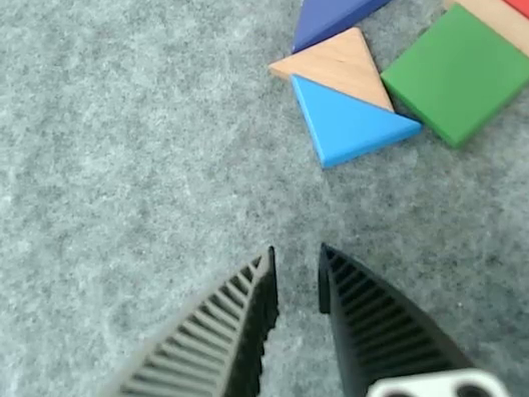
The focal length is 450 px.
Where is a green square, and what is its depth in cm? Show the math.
Pixel: (459, 72)
Edges: (417, 114), (499, 35)
Size in the image = sqrt((499 - 417)^2 + (114 - 35)^2) = 114 px
Physical size ≈ 3.6 cm
Depth = focal length * physical size / size in the image = 450 * 3.6 / 114 = 14.2 cm
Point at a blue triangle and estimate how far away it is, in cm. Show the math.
Pixel: (351, 127)
Edges: (332, 164), (357, 99)
Size in the image = sqrt((357 - 332)^2 + (164 - 99)^2) = 70 px
Physical size ≈ 2.3 cm
Depth = focal length * physical size / size in the image = 450 * 2.3 / 70 = 14.8 cm
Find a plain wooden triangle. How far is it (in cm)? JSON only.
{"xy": [339, 62], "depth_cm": 15.5}
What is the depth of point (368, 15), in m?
0.16
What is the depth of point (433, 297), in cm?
14.0
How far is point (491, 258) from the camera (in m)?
0.14
